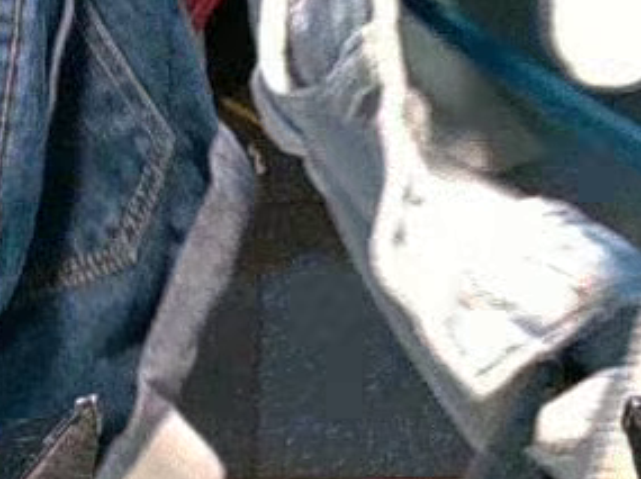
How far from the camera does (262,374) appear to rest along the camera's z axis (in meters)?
0.873

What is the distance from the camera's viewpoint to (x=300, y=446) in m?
0.847

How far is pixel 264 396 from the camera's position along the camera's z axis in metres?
0.866

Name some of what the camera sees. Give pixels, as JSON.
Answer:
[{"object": "pale denim", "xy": [468, 223]}]

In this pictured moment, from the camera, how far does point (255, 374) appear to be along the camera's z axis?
87.3 centimetres
